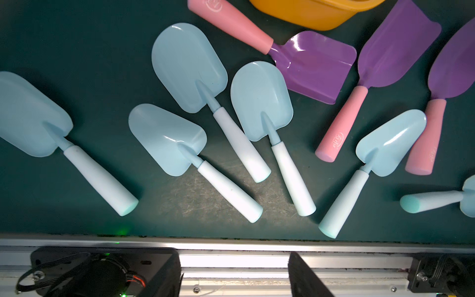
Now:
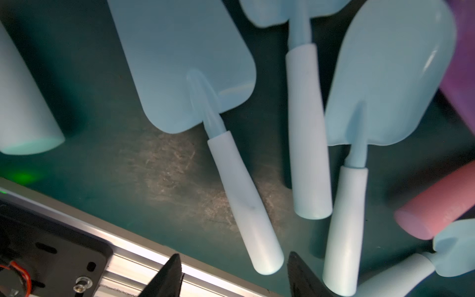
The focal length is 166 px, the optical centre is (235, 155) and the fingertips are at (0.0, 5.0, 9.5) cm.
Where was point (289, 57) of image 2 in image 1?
[214, 117]
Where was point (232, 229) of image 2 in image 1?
[234, 209]
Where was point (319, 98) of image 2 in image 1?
[236, 125]
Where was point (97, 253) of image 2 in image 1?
[169, 255]
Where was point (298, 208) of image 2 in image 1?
[254, 178]
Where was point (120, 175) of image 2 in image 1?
[165, 207]
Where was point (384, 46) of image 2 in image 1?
[252, 89]
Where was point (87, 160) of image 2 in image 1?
[149, 207]
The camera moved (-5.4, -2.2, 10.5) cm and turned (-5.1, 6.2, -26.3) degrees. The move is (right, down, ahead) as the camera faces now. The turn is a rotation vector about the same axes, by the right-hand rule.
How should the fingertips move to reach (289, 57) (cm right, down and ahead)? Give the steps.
In image 1: (214, 117)
Lens distortion: small
Corrected for the turn = (214, 117) rotated by (5.1, -6.2, 26.3) degrees = (219, 91)
Parallax in x = 219 − 289 = -70 px
Pixels from centre = 219 − 235 = -16 px
Depth = (focal length × move right − pixels from centre × move ahead) / parallax = (166 × (-5.4) − (-16) × 10.5) / (-70) = (-896.4 − (-168)) / (-70) = -728.4 / (-70) = 10.4 cm
Right of the camera ≈ 3.4 cm
Down from the camera ≈ -5.8 cm
From the fingertips = (right, down, depth) − fingertips = (3.4, -5.8, 10.4) − (0.0, 5.0, 9.5) = (3.4, -10.8, 0.9) cm
Is that point where the fingertips would close? no
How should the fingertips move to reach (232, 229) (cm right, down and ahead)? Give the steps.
In image 1: (234, 209)
Lens distortion: small
Corrected for the turn = (234, 209) rotated by (5.1, -6.2, 26.3) degrees = (196, 184)
Parallax in y = 184 − 229 = -45 px
Pixels from centre = 184 − 155 = 29 px
Depth = (focal length × move down − pixels from centre × move ahead) / parallax = (166 × (-2.2) − 29 × 10.5) / (-45) = (-365.2 − 304.5) / (-45) = -669.7 / (-45) = 14.9 cm
Right of the camera ≈ -0.2 cm
Down from the camera ≈ 6.2 cm
From the fingertips = (right, down, depth) − fingertips = (-0.2, 6.2, 14.9) − (0.0, 5.0, 9.5) = (-0.2, 1.2, 5.4) cm
Is that point where the fingertips would close? no
